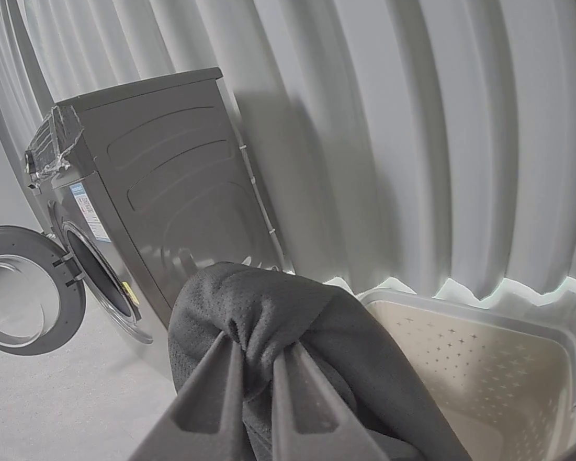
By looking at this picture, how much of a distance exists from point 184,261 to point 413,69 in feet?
2.132

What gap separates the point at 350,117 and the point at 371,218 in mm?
322

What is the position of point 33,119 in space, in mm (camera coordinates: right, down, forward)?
(-1714, -698, 1248)

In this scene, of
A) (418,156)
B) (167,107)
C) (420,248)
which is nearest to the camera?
(167,107)

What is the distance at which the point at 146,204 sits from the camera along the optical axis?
0.440 meters

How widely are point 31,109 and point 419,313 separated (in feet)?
7.470

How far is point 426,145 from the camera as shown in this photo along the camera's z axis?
0.615 metres

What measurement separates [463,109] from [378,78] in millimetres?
221

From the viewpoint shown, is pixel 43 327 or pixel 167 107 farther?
pixel 43 327

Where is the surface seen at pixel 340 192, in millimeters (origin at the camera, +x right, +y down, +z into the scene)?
(154, -108, 782)

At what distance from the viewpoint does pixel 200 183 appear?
0.547 meters

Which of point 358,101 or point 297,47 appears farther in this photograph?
point 358,101

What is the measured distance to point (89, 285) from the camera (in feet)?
2.512

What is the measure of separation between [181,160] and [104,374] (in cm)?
96.9

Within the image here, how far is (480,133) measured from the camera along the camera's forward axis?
1.789ft

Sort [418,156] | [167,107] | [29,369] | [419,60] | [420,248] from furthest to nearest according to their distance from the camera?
[29,369], [420,248], [418,156], [419,60], [167,107]

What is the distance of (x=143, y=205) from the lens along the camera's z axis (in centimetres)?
43.4

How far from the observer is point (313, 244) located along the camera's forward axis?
38.53 inches

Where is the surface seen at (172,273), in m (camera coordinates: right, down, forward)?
(-0.217, 0.088, 0.493)

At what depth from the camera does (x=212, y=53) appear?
75.7cm

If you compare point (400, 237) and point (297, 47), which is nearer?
point (297, 47)

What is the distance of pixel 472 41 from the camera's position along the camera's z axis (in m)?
0.434

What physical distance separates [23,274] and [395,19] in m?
1.222
